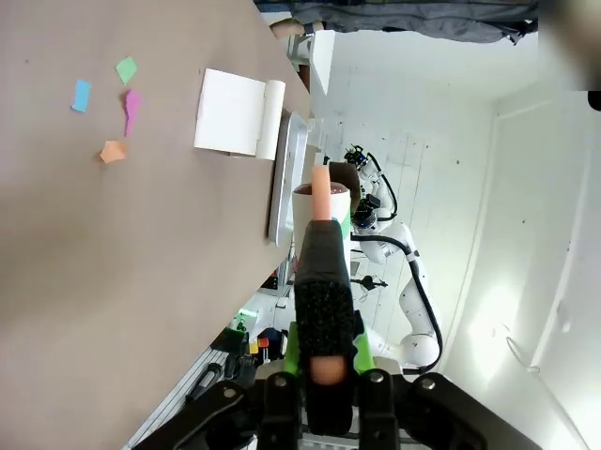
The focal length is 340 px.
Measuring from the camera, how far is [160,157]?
33.0cm

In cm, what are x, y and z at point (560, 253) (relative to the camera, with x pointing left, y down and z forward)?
(-189.9, 17.3, 197.9)

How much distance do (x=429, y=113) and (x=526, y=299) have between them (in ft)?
7.510

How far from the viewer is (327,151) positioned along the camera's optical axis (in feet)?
12.773

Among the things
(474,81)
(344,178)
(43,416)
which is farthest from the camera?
(474,81)

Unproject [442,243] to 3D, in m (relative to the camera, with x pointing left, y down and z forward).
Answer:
(-1.647, 0.154, 3.719)

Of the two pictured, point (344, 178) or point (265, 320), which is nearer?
point (344, 178)

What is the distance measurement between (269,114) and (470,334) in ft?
12.064

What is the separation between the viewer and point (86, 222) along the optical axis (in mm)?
236

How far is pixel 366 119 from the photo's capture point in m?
3.737

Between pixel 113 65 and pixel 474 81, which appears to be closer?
pixel 113 65

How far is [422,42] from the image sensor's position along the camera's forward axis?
2643mm

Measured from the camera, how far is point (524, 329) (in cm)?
226.4

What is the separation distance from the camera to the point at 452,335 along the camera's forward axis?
3.790 metres

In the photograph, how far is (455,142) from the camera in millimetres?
3530

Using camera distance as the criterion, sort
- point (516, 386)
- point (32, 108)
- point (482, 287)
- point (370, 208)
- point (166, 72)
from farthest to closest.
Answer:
point (482, 287) → point (516, 386) → point (370, 208) → point (166, 72) → point (32, 108)

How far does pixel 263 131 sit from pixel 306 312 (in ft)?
1.202

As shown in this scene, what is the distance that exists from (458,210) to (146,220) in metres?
3.855

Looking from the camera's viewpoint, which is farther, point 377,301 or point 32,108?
point 377,301

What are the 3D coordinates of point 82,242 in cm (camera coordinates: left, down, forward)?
(17.4, 1.0, 23.3)

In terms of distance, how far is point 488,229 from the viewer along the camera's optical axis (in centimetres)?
335.7

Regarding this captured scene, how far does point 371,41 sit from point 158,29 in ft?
10.736

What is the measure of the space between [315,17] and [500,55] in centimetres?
257.5
